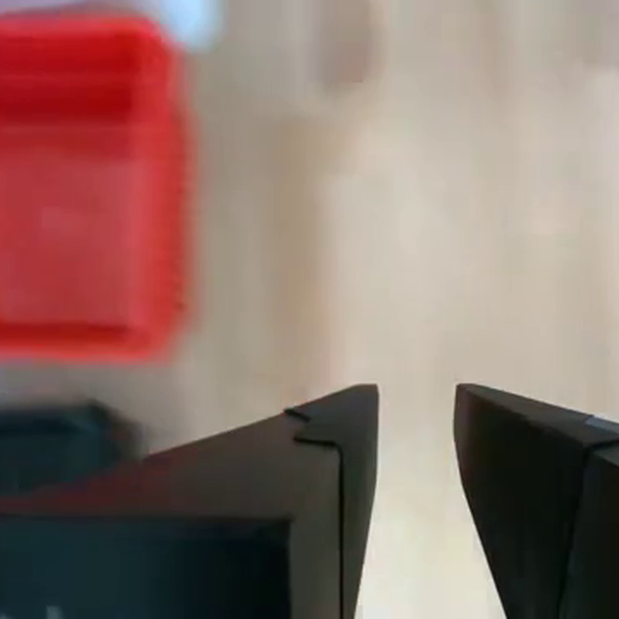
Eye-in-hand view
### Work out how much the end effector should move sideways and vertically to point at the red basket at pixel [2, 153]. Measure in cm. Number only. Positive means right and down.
-27.9, -3.0

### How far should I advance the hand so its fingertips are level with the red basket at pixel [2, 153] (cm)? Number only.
32.2

